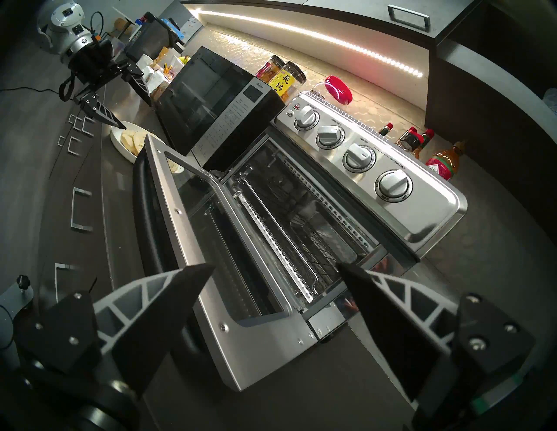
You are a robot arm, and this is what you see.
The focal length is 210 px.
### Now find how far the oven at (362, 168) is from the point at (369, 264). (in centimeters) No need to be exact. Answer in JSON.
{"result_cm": 14}

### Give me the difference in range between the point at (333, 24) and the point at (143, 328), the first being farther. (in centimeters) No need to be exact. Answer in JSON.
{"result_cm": 52}

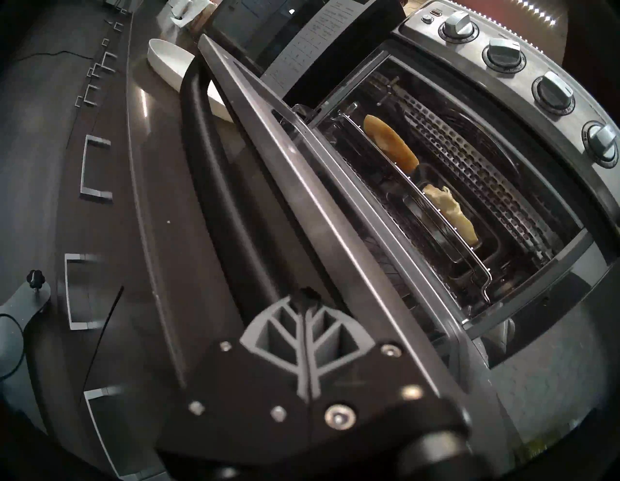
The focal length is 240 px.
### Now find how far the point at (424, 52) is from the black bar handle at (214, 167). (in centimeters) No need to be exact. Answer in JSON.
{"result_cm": 30}

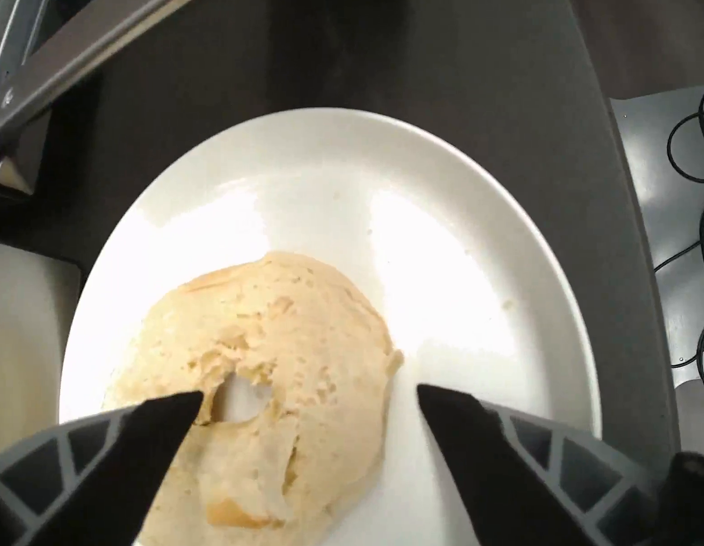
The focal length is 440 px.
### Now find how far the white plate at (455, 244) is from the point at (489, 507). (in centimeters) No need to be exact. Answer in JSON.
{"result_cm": 7}

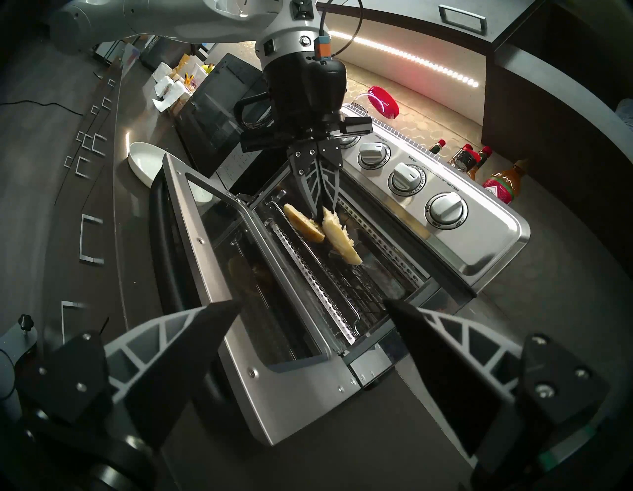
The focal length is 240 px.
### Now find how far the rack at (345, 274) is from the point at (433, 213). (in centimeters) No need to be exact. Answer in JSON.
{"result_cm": 15}

